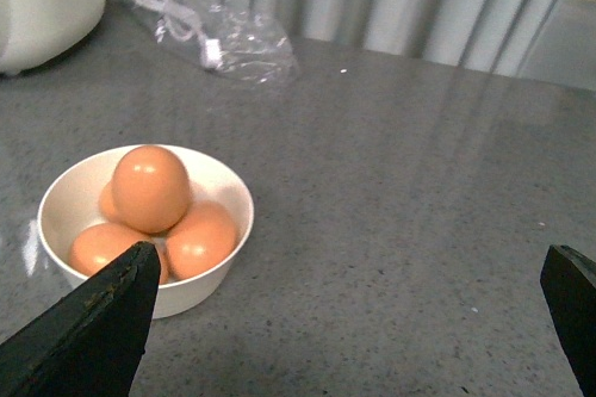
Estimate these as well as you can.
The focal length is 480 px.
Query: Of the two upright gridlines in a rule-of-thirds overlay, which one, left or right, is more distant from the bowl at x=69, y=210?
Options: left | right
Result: right
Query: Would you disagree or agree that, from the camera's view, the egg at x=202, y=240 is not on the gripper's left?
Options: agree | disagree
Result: disagree
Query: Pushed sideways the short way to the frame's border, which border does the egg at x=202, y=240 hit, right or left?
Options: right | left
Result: left
